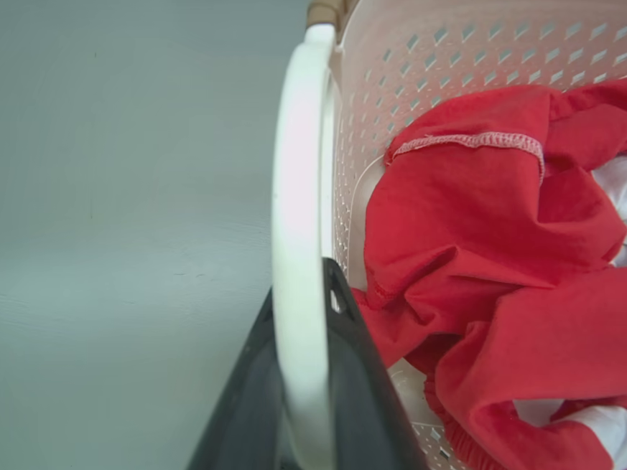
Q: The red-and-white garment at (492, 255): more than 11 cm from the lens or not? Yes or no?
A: Yes.
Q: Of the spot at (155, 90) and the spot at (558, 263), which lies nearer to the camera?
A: spot at (558, 263)
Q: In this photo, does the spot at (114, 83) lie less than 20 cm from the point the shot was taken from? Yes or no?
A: No.
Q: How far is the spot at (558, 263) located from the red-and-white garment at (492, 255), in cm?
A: 2.5
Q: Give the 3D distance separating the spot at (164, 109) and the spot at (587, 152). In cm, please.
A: 38.4
